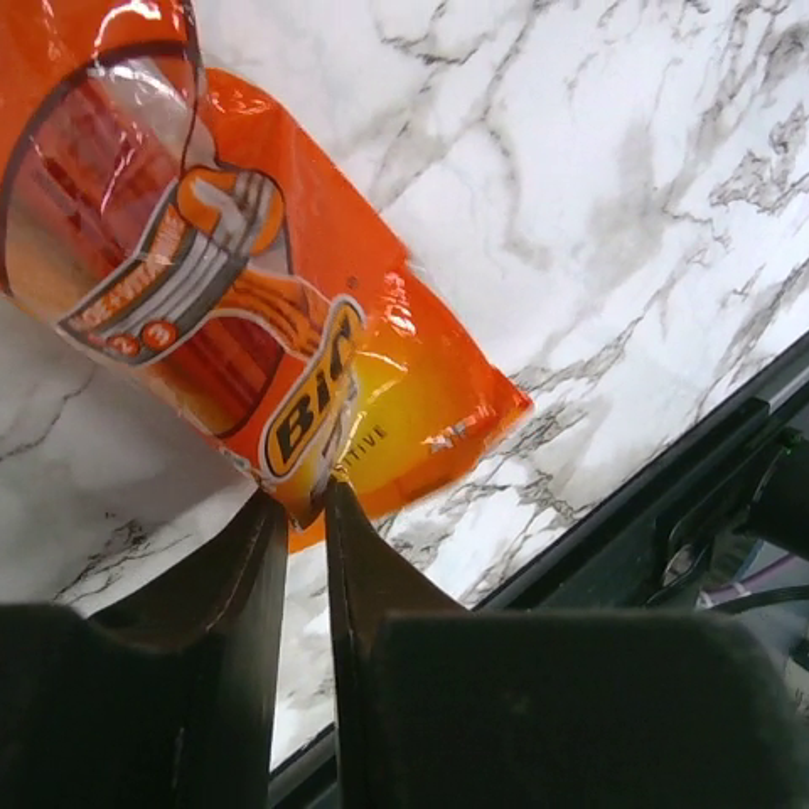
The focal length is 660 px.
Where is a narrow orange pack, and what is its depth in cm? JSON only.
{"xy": [58, 150], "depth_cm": 8.3}
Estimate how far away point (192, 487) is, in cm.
15.5
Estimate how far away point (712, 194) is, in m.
0.245
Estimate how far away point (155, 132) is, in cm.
8.9
